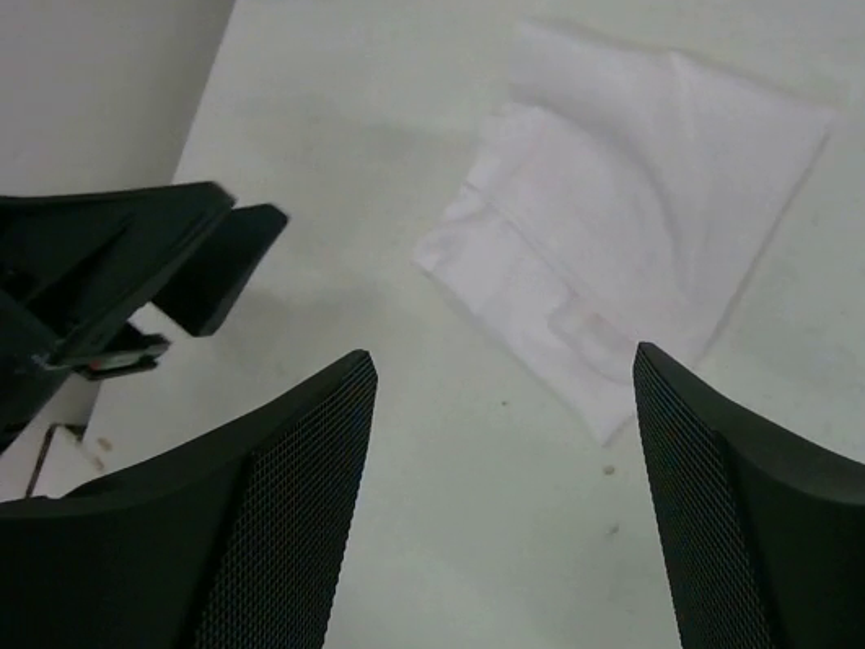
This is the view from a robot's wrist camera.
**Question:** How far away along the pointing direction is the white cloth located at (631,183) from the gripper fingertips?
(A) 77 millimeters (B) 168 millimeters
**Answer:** B

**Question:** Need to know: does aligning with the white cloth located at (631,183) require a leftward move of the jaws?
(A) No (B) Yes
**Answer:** A

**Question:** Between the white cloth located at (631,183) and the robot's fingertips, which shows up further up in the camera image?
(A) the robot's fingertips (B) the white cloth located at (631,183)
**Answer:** B

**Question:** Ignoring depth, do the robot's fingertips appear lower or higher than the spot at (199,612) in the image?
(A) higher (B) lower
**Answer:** A

